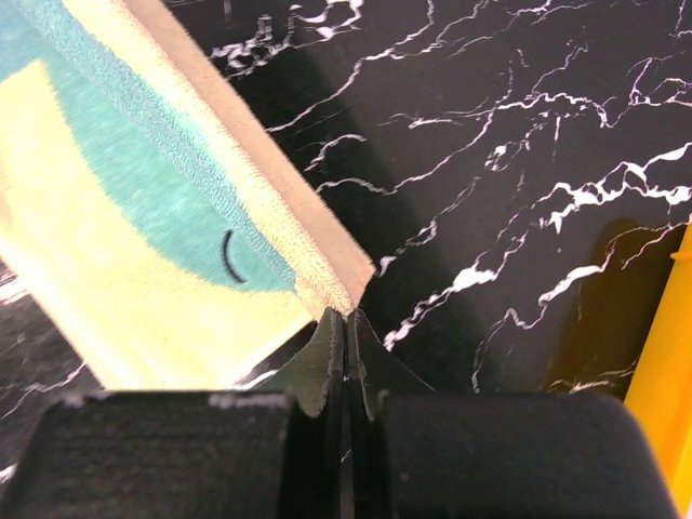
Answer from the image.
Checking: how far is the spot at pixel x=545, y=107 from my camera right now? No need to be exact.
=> Depth: 28 centimeters.
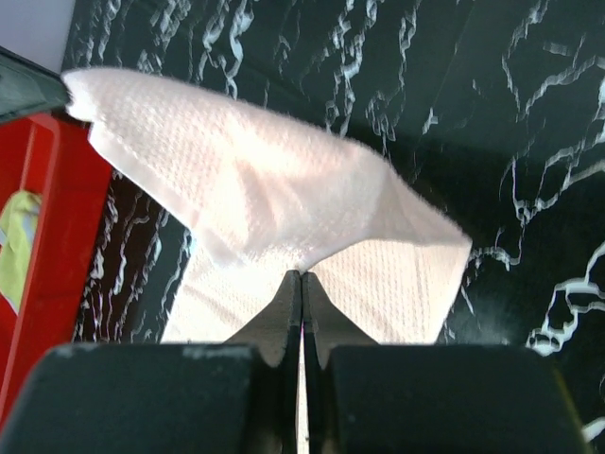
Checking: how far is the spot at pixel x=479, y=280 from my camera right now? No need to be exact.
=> Depth: 24 centimeters.
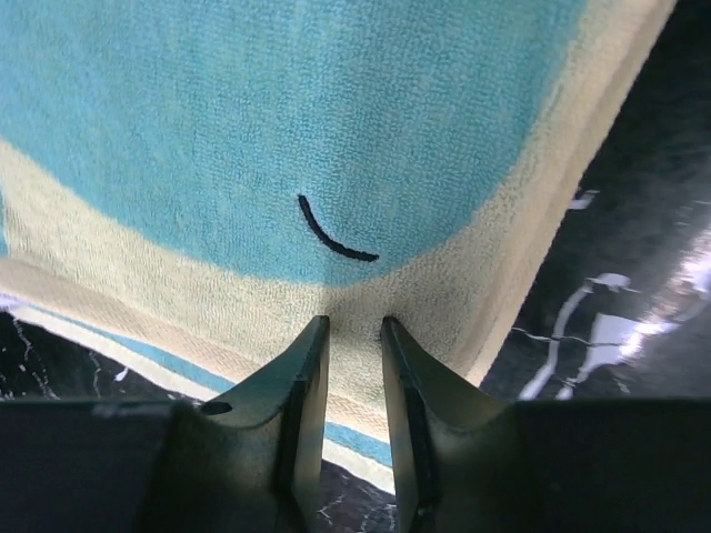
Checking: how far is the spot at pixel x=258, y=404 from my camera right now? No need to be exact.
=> Depth: 8 centimeters.
